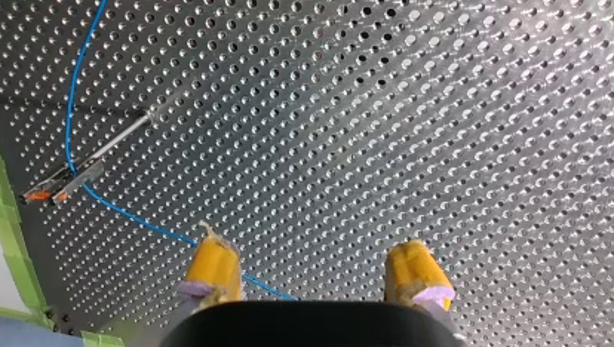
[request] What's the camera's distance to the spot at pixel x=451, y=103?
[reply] 40.5 centimeters.
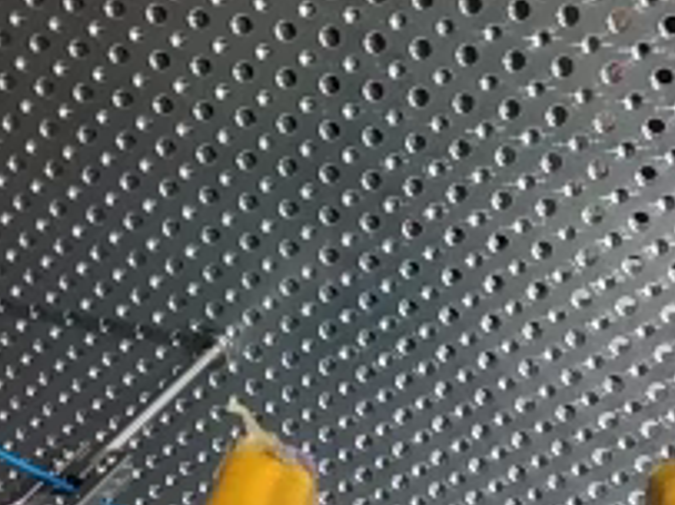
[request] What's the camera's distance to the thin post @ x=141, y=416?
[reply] 45.0 centimeters.
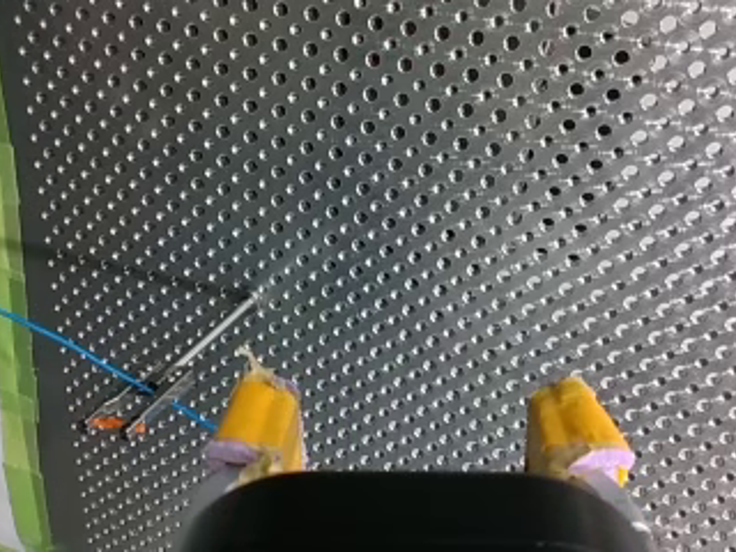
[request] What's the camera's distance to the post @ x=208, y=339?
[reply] 45.6 centimeters.
